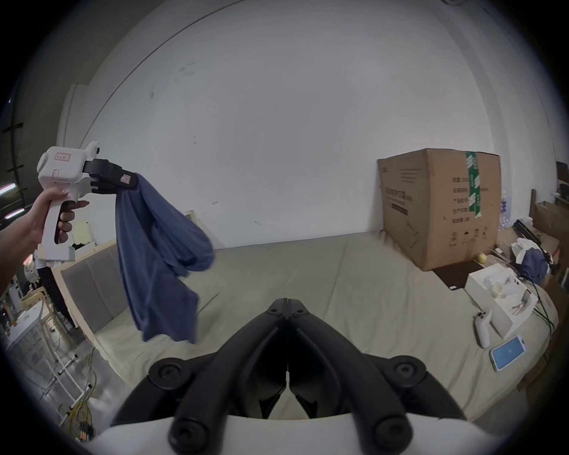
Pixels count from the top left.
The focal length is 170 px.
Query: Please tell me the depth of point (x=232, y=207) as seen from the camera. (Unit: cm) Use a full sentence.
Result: Point (x=232, y=207) sits 130.4 centimeters from the camera.
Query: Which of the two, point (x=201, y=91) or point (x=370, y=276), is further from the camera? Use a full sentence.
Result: Of point (x=201, y=91) and point (x=370, y=276), the more distant from the viewpoint is point (x=201, y=91).
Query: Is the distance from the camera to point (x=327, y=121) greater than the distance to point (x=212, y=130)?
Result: Nope
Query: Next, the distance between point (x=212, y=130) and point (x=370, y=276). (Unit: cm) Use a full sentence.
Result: The direct distance between point (x=212, y=130) and point (x=370, y=276) works out to 145.4 centimeters.
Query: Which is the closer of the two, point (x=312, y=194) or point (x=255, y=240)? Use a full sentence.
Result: Out of point (x=312, y=194) and point (x=255, y=240), closest to the camera is point (x=312, y=194).
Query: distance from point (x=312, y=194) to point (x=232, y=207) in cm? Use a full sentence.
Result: The segment joining point (x=312, y=194) and point (x=232, y=207) has a length of 62.4 centimeters.
